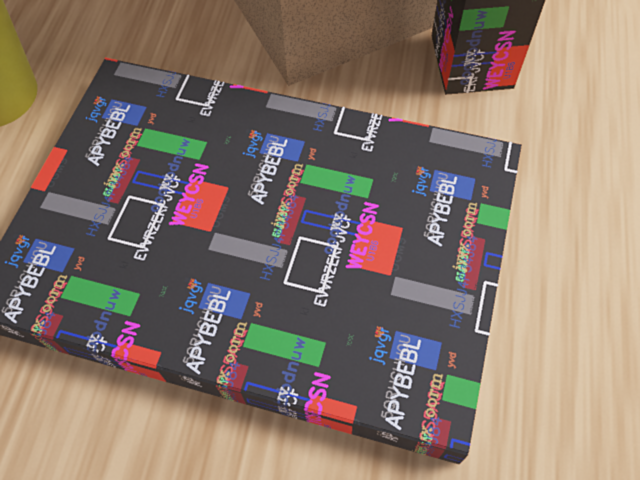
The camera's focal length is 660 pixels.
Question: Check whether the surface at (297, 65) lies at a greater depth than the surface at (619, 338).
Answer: yep

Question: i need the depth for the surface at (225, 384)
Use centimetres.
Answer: 27.1

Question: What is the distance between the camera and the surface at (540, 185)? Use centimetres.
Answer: 33.9

